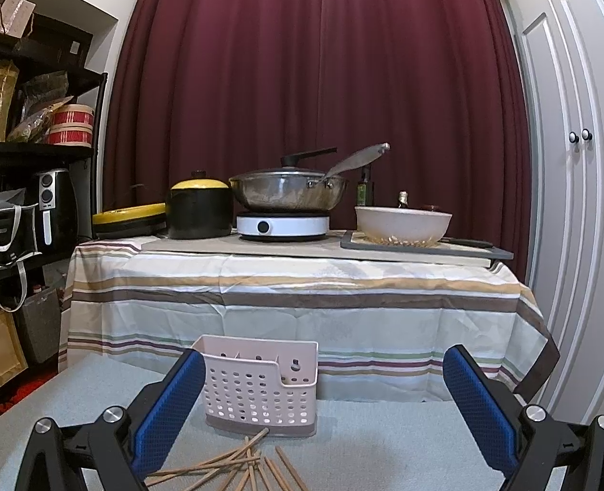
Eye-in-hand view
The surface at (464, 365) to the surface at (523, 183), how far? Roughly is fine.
Around 1009 millimetres.
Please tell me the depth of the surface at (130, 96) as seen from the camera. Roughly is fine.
Around 1056 millimetres.
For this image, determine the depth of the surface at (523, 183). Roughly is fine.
Around 772 millimetres.
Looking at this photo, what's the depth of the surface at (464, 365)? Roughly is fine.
Around 86 millimetres.
